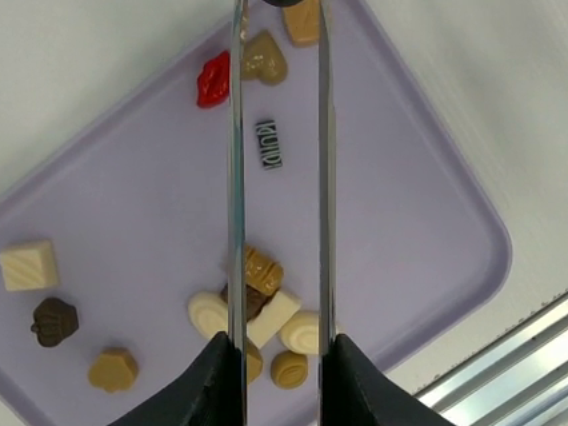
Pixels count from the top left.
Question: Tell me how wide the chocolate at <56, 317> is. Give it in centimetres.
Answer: 2.5

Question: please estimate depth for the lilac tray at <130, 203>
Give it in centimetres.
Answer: 30.3

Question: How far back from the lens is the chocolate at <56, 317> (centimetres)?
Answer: 30.0

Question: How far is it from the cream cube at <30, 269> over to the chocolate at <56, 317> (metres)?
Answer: 0.031

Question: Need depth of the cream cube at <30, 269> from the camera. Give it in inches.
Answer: 11.5

